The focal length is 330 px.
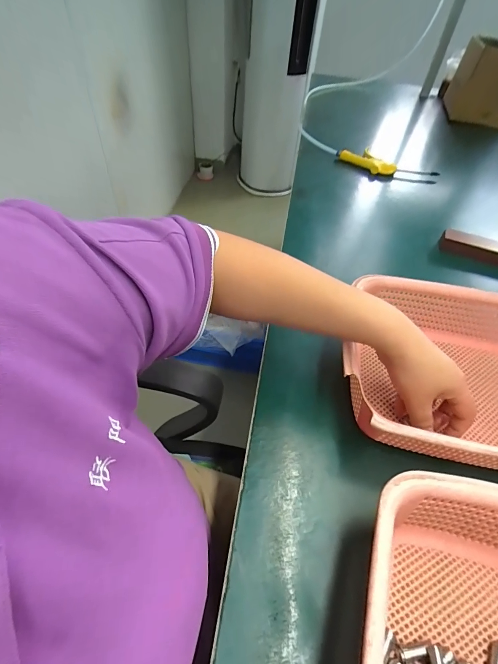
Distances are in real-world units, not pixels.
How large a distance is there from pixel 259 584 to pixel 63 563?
0.556ft

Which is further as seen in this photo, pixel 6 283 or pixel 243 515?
pixel 243 515

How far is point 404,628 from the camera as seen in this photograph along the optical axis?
0.249 metres

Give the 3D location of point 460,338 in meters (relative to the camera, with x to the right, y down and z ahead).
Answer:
(0.277, 0.009, 0.436)

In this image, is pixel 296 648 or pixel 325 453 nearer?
pixel 296 648

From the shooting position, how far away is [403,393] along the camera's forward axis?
0.314m

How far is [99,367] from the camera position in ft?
0.652

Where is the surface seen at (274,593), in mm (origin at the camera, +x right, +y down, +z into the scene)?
(20, 206, 262)

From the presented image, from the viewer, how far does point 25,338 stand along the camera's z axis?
156mm

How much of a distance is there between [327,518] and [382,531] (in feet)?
0.251

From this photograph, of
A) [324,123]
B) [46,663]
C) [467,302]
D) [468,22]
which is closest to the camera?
[46,663]

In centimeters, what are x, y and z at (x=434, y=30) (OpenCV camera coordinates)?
(53.5, -87.2, 96.1)

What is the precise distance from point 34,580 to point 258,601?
0.179m

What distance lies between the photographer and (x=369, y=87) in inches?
41.04

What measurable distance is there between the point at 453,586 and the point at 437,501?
0.075 metres

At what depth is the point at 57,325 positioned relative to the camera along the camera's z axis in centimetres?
17.1

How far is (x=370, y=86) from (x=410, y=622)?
1.283 meters

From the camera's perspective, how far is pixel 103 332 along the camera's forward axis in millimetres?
195

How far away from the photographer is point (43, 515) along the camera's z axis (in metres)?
0.158

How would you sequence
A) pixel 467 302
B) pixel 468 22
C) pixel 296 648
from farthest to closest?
1. pixel 468 22
2. pixel 467 302
3. pixel 296 648

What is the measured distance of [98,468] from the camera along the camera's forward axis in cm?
18.7

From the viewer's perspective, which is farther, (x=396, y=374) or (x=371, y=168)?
(x=371, y=168)

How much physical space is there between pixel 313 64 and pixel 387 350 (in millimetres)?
1333
